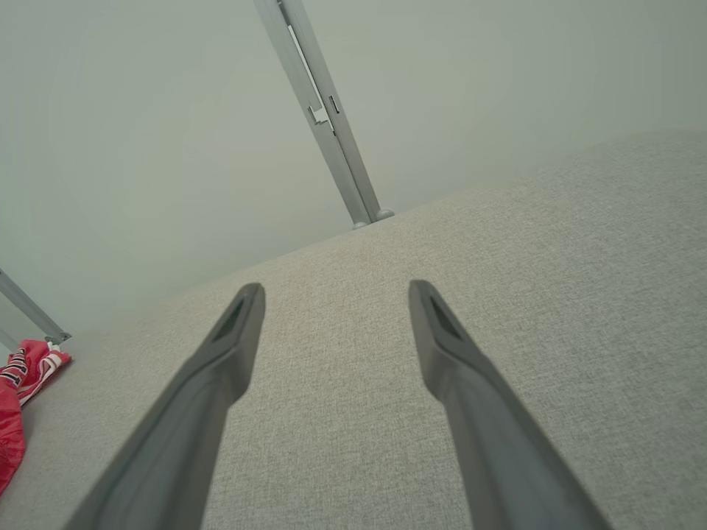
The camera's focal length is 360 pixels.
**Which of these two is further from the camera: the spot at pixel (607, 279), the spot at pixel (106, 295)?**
spot at pixel (106, 295)

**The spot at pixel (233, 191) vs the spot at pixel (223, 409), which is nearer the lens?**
spot at pixel (223, 409)

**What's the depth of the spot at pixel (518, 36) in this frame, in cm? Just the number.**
61.5

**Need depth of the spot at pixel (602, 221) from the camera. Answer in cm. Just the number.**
31.0

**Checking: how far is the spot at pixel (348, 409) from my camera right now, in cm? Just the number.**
24.7

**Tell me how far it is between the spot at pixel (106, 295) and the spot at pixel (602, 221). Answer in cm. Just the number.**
104.8

